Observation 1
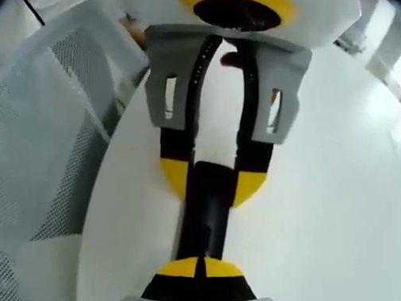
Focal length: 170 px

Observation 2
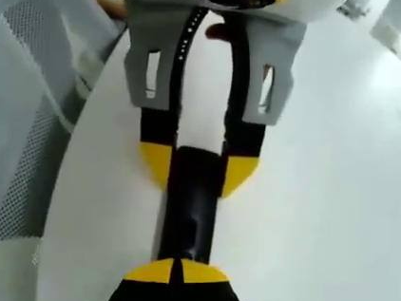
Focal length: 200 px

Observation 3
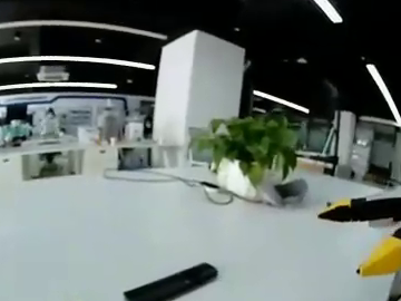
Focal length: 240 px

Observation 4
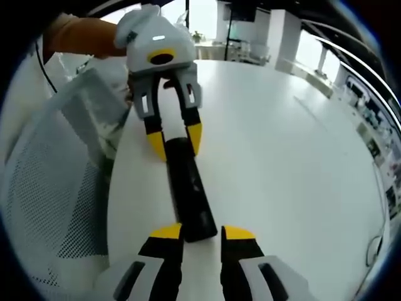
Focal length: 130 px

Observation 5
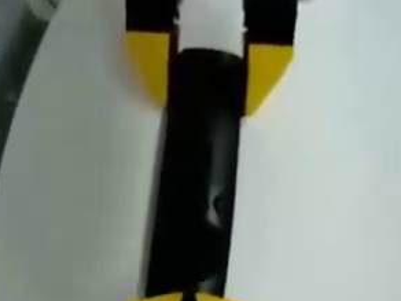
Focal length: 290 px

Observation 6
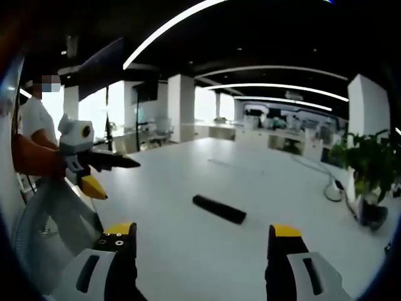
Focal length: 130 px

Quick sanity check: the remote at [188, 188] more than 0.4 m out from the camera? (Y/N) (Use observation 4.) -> N
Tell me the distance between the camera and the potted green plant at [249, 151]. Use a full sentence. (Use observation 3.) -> Relative to the camera, the potted green plant at [249, 151] sits at a depth of 0.746 m.
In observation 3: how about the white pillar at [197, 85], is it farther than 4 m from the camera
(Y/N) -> N
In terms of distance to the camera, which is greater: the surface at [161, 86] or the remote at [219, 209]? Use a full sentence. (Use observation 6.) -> Depth comparison of the surface at [161, 86] and the remote at [219, 209]: the farther is the surface at [161, 86].
